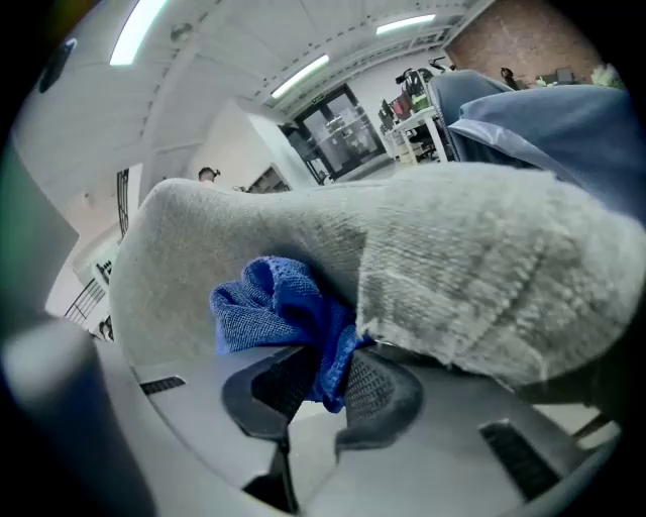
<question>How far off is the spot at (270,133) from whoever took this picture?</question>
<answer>Approx. 231 centimetres.</answer>
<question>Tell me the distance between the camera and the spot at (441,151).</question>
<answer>Approx. 106 centimetres.</answer>
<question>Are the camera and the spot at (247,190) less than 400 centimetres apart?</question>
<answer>Yes.</answer>
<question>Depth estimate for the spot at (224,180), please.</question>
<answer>Approx. 264 centimetres.</answer>
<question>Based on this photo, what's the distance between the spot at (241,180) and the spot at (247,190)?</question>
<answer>Approx. 25 centimetres.</answer>
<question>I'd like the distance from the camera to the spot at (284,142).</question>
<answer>Approx. 266 centimetres.</answer>
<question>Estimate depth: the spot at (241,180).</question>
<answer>Approx. 260 centimetres.</answer>
